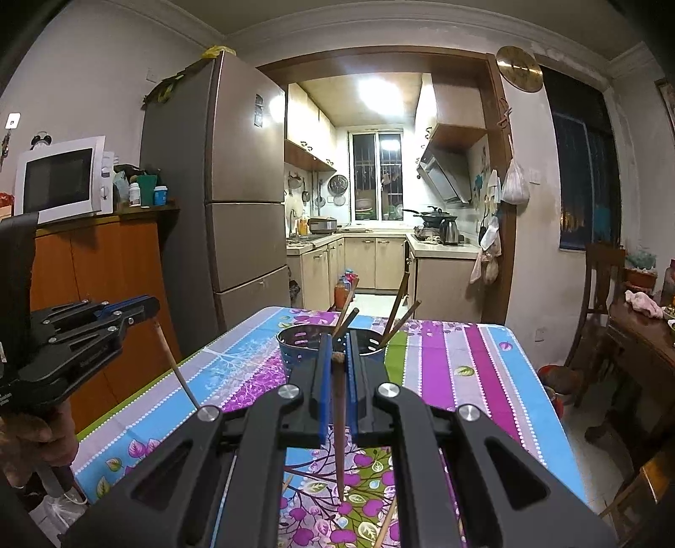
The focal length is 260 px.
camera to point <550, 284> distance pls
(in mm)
1232
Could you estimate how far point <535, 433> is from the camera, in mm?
264
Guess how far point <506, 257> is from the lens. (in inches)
50.9
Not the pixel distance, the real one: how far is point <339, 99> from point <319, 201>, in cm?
151.8
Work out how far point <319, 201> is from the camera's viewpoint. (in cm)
356.6
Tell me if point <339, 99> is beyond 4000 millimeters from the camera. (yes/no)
no
